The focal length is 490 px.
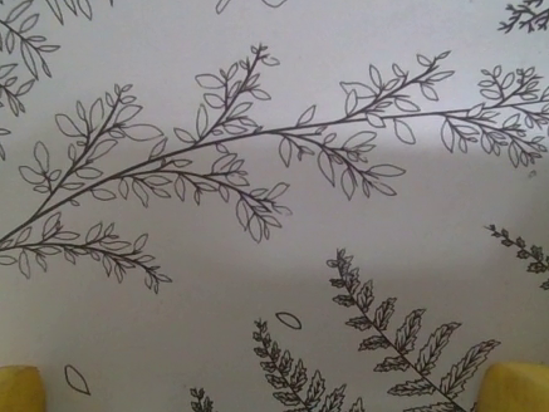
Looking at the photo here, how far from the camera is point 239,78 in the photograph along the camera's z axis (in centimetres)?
9.0

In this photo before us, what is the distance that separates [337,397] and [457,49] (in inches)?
2.67

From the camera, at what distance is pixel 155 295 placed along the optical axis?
0.093 metres

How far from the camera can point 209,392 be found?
0.307 ft

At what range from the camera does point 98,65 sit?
0.091m

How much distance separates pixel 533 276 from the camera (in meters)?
0.089

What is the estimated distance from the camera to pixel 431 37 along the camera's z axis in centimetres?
8.7

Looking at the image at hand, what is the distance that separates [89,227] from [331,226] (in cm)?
4.5

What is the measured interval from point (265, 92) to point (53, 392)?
0.214 feet

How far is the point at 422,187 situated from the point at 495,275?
21 mm

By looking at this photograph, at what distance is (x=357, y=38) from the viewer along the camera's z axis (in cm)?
8.8

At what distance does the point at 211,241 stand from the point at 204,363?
2.3cm

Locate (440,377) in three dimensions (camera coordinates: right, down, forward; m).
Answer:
(0.031, 0.032, 0.091)

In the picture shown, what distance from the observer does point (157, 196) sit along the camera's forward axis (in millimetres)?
92

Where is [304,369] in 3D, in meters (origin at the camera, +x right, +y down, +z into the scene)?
(0.006, 0.031, 0.092)

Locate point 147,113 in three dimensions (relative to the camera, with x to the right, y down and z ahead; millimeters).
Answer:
(-24, -17, 91)

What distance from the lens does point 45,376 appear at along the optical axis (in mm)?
82

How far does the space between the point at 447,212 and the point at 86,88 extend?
7.1 centimetres
